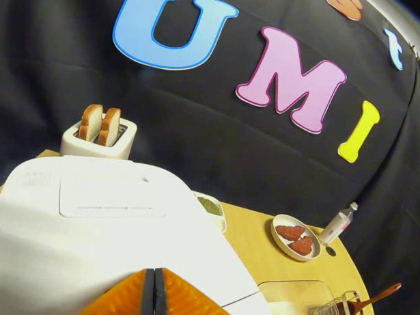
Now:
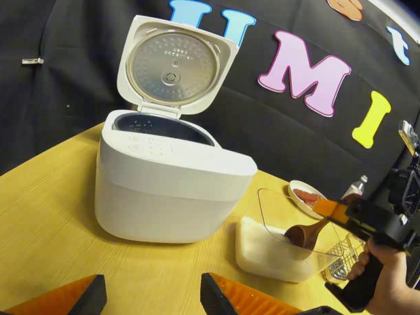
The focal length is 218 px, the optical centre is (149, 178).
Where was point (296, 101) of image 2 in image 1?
[281, 117]
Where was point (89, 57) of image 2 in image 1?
[9, 67]
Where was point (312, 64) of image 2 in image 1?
[304, 71]
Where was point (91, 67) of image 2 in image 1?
[15, 82]
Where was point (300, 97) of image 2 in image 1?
[286, 112]
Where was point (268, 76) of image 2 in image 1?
[249, 87]
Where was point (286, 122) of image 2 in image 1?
[267, 143]
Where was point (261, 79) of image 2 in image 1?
[241, 90]
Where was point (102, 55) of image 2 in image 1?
[28, 64]
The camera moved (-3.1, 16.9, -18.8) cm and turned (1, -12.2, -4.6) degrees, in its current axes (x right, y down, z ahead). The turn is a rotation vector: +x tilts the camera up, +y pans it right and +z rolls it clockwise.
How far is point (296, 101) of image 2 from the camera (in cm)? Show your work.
Match in image 1: (281, 117)
Lens distortion: too large to triangulate
Depth ≈ 64.1 cm
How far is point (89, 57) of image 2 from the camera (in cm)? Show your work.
Match in image 1: (9, 67)
Lens distortion: too large to triangulate
Depth ≈ 74.5 cm
